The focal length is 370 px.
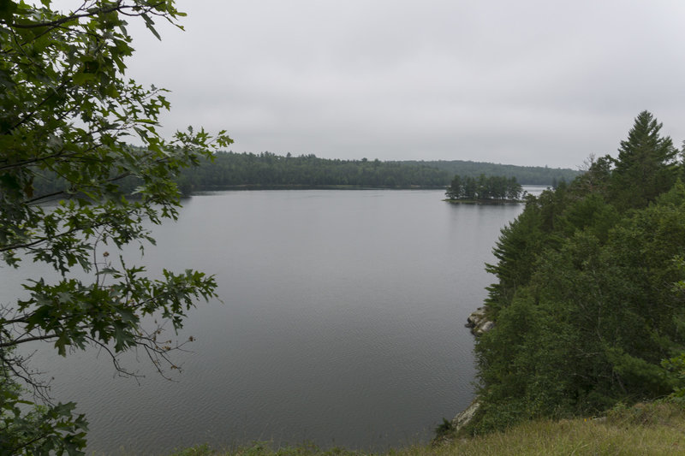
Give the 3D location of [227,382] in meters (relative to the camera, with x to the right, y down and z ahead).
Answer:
(-5.54, 7.45, 17.80)

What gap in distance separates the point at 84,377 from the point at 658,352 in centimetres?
2298

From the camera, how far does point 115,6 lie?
2092 millimetres

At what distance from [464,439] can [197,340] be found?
51.6 feet

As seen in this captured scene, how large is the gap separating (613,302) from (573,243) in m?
3.31

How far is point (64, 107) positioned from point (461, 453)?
7157 mm

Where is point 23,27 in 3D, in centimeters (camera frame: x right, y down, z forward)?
(-168, -106, 195)

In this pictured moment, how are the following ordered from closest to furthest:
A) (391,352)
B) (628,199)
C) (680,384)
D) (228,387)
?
(680,384), (228,387), (391,352), (628,199)

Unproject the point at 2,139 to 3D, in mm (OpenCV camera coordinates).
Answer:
(-1641, -430, 1790)

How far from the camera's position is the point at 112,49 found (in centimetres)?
213

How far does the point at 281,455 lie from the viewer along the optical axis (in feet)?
29.9

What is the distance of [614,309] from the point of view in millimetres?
11695

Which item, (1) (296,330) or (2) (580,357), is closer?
(2) (580,357)

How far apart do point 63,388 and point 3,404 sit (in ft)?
60.8

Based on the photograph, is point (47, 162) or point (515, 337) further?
point (515, 337)

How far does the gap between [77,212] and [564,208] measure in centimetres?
3953

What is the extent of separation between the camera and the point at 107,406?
51.6 ft

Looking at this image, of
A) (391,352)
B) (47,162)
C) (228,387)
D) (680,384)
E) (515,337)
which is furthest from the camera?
(391,352)

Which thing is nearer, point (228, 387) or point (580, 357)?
point (580, 357)

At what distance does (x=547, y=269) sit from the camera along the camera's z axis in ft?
47.6

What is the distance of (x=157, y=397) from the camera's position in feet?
54.5

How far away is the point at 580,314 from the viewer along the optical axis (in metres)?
12.5

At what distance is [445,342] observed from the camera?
22.7 m
